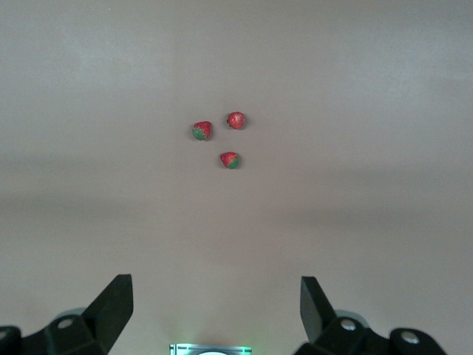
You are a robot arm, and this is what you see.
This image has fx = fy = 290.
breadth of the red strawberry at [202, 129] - 3 cm.
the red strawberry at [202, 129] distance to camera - 51 cm.
